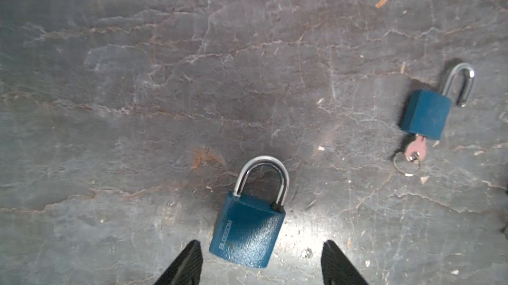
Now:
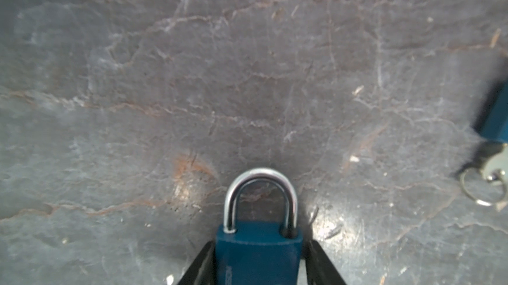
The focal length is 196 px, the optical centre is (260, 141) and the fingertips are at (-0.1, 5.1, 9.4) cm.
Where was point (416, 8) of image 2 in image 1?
[352, 49]
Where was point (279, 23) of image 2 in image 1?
[266, 58]
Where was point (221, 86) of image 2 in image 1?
[228, 99]
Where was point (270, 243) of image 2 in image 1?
[264, 209]
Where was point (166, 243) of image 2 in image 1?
[184, 218]
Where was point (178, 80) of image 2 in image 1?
[198, 95]
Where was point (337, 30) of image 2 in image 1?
[304, 63]
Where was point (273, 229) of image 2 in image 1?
[266, 203]
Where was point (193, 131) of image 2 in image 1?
[208, 130]
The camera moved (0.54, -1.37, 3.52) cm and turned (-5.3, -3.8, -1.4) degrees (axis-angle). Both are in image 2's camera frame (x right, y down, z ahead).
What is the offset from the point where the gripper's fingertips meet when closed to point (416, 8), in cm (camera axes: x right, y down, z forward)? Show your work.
Same point in image 1: (352, 49)
Lens distortion: small
Without the rotation = (352, 49) rotated by (5.3, 3.8, 1.4) degrees = (376, 25)
Parallax in x = 376 - 416 = -40 px
Pixels from centre = 376 - 260 = 116 px
Depth = (focal length * move right - pixels from centre * move ahead) / parallax = (196 * 0.54 - 116 * 3.52) / (-40) = (105.84 - 408.32) / (-40) = -302.48 / (-40) = 7.6 cm
Right of the camera: about 6.0 cm
Down from the camera: about -4.8 cm
Offset = (right, down, depth) - fingertips = (6.0, -4.8, 7.6) - (-0.1, 5.1, 9.4) = (6.1, -9.9, -1.8) cm
Between the fingers? no
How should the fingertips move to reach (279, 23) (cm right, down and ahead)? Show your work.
Same point in image 1: (266, 58)
Lens distortion: small
Without the rotation = (266, 58) rotated by (5.3, 3.8, 1.4) degrees = (282, 36)
Parallax in y = 36 - 23 = 13 px
Pixels from centre = 36 - 141 = -105 px
Depth = (focal length * move down - pixels from centre * move ahead) / parallax = (196 * (-1.37) - (-105) * 3.52) / 13 = (-268.52 - (-369.6)) / 13 = 101.08 / 13 = 7.8 cm
Right of the camera: about 0.8 cm
Down from the camera: about -4.4 cm
Offset = (right, down, depth) - fingertips = (0.8, -4.4, 7.8) - (-0.1, 5.1, 9.4) = (0.9, -9.5, -1.6) cm
Between the fingers? no
